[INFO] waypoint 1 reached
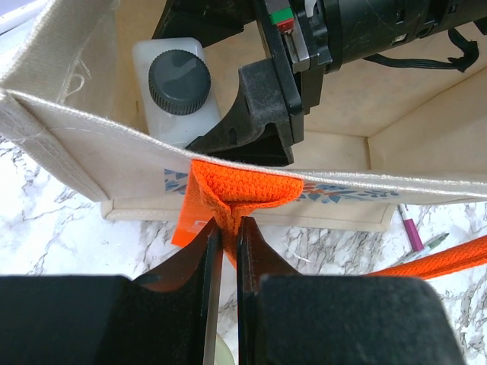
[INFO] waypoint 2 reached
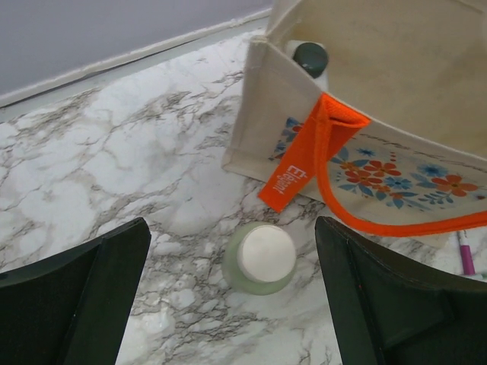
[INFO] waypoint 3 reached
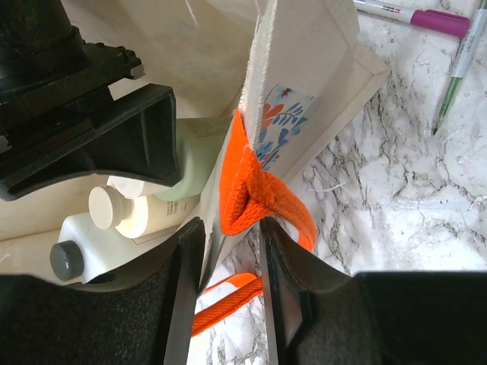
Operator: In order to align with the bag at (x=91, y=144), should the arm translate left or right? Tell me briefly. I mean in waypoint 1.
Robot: I'd say left.
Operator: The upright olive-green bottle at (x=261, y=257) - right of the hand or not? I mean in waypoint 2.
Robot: yes
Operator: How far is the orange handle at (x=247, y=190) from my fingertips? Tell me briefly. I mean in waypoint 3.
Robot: I'd put it at 0.041 m.
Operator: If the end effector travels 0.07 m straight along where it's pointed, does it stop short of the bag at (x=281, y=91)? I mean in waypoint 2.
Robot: yes
